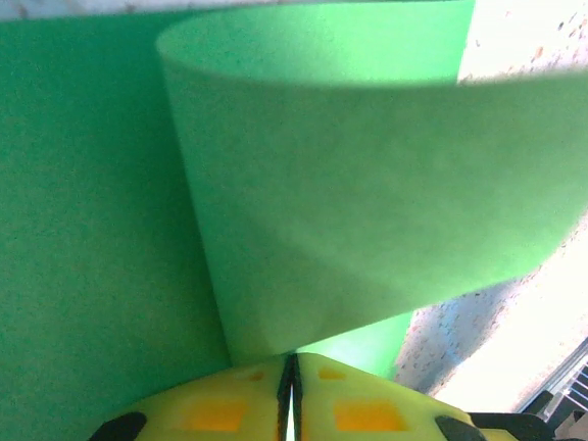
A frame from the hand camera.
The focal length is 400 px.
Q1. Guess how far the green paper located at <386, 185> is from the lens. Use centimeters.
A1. 8.0cm

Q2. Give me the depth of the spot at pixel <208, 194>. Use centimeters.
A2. 6.1cm

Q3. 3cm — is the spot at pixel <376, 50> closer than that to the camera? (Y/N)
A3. N

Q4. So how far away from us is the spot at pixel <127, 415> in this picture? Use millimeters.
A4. 62mm

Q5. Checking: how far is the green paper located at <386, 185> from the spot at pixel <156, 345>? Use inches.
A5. 2.0in

